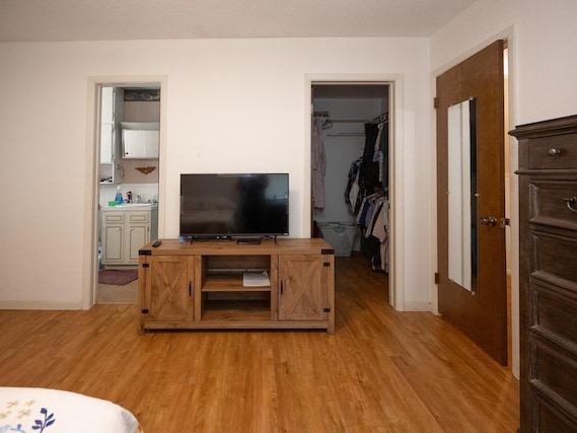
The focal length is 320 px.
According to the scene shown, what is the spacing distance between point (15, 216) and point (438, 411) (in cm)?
360

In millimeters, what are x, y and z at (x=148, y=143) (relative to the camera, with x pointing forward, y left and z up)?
(4686, 2005, 1047)

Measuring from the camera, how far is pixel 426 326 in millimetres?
2570

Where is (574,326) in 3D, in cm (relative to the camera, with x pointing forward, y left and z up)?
(100, -89, -34)

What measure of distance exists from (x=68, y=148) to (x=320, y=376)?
287cm

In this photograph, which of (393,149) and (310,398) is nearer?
(310,398)

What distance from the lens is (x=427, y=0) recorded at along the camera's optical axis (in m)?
2.28

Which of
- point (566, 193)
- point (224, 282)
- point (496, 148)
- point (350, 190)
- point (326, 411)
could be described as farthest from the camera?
point (350, 190)

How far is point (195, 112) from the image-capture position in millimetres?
2897

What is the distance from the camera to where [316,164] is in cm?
446

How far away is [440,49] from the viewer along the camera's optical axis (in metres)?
2.69

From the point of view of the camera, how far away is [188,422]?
148cm

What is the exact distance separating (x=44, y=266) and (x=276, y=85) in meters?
2.64

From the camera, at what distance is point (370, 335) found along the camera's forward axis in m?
2.40

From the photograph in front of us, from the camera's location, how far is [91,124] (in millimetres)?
2944

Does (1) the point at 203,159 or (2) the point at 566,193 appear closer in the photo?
(2) the point at 566,193

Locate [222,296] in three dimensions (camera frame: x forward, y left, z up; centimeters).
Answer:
(289, 58, -71)

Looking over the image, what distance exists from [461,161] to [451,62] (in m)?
0.80

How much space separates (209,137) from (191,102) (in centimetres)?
35

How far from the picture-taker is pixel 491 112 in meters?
2.05

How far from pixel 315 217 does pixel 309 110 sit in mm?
2673

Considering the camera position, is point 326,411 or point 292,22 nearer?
point 326,411

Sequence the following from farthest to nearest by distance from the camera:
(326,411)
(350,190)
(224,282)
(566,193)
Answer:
(350,190)
(224,282)
(326,411)
(566,193)
